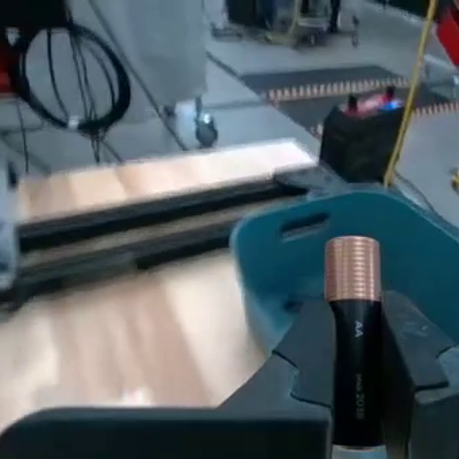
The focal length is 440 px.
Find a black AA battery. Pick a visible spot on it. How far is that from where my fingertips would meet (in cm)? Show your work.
Where the fingertips would meet: pixel (335, 318), depth ≈ 10.9 cm
Black AA battery: pixel (354, 364), depth ≈ 8.8 cm
Forward = object depth - fingertip depth = 8.8 - 10.9 = -2.1 cm
Right of the fingertips ≈ 0.2 cm
Down from the fingertips ≈ 0.6 cm
Distance = √(forward² + right² + down²) = √((-2.1)² + 0.2² + 0.6²) = 2.2 cm
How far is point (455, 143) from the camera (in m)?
2.79
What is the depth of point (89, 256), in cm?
33.1
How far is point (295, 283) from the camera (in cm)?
34.1
